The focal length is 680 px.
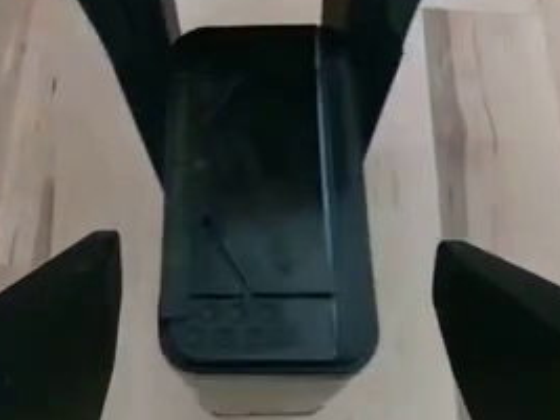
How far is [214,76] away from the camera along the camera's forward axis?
0.106 metres

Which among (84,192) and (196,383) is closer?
(196,383)

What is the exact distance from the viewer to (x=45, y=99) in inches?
8.15

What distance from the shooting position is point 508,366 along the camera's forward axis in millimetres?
90

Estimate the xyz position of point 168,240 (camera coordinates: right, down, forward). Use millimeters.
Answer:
(-16, 4, 99)

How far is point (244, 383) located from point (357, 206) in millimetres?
31

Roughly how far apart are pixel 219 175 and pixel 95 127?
118 millimetres

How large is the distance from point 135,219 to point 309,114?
108 mm

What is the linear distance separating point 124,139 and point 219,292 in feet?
0.400

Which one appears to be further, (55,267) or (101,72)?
(101,72)

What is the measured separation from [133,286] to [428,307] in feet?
0.281

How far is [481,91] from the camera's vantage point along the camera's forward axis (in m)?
0.231

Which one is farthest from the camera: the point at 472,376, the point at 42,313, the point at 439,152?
the point at 439,152

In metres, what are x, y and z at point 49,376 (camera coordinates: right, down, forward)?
(-0.024, 0.017, 0.071)

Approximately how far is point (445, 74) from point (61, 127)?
12.7 centimetres

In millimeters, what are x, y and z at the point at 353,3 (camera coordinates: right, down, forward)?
(13, -36, 117)

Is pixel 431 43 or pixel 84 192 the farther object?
pixel 431 43

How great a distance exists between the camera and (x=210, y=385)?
0.105m

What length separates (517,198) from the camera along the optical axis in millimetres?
220

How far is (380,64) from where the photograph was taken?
12.4 centimetres

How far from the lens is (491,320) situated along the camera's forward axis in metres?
0.093

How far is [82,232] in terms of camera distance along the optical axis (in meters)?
0.196

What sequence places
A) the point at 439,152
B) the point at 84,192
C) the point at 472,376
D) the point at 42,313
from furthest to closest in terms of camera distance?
the point at 439,152, the point at 84,192, the point at 472,376, the point at 42,313
